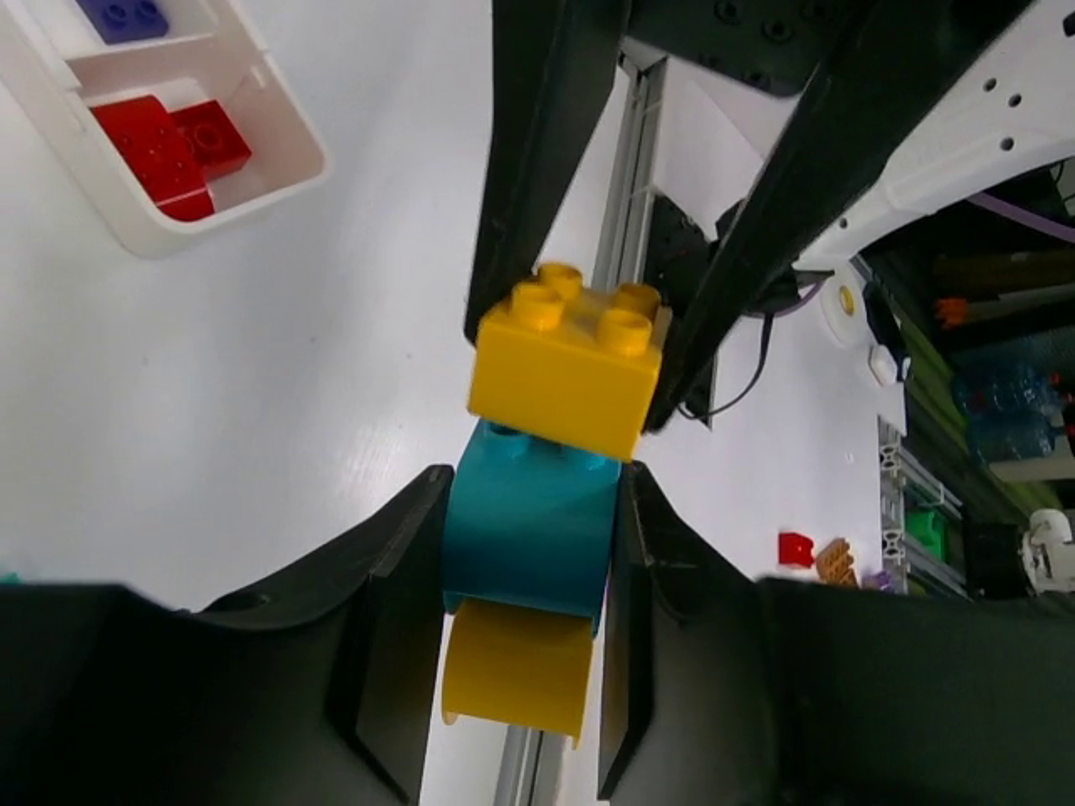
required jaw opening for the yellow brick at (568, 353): 3.2 cm
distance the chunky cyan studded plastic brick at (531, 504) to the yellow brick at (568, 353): 3.0 cm
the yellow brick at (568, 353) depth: 11.4 cm
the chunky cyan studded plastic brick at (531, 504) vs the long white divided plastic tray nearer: the chunky cyan studded plastic brick
